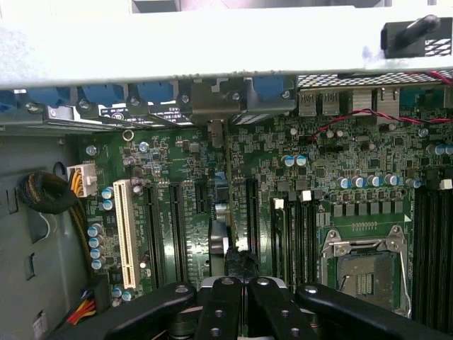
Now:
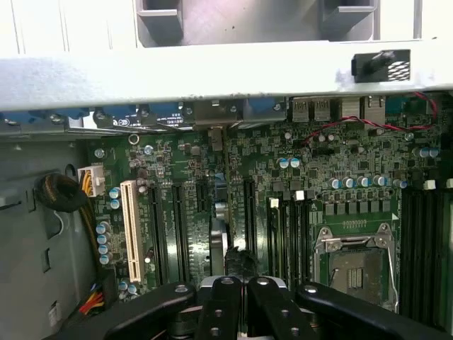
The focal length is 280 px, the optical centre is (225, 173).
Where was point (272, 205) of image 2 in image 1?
[277, 206]
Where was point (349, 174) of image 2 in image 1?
[358, 173]
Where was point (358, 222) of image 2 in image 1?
[368, 224]
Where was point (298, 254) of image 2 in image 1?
[304, 258]
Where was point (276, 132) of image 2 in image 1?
[280, 128]
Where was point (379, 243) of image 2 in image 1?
[390, 246]
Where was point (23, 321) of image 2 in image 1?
[0, 336]
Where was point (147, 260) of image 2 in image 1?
[143, 265]
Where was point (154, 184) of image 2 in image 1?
[150, 183]
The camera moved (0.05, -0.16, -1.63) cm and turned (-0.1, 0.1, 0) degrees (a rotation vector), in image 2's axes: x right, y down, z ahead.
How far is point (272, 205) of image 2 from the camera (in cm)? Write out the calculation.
Same point in image 1: (277, 206)
Lens distortion: small
Corrected for the turn = (277, 206) rotated by (0.1, -0.1, 0) degrees = (276, 205)
Shift in x = 276 − 272 = 4 px, too small to triangulate
Depth ≈ 22.8 cm
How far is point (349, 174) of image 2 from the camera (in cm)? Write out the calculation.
Same point in image 1: (358, 173)
Lens distortion: small
Corrected for the turn = (358, 173) rotated by (0.1, -0.1, 0) degrees = (357, 173)
Shift in x = 357 − 349 = 8 px, too small to triangulate
Depth ≈ 24.7 cm
